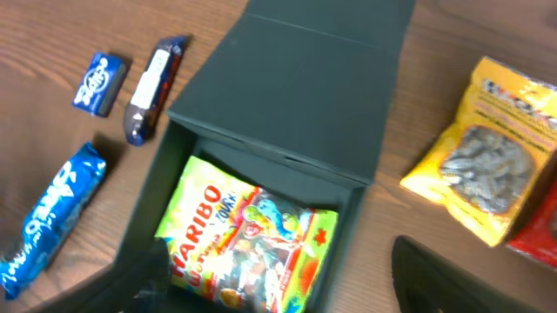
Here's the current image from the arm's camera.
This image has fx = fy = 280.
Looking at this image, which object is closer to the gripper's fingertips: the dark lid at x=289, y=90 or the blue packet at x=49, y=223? dark lid
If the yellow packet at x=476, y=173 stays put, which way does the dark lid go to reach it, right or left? right
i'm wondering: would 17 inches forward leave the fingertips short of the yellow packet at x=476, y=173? No.
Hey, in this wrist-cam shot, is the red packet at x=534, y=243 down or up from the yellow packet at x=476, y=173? down
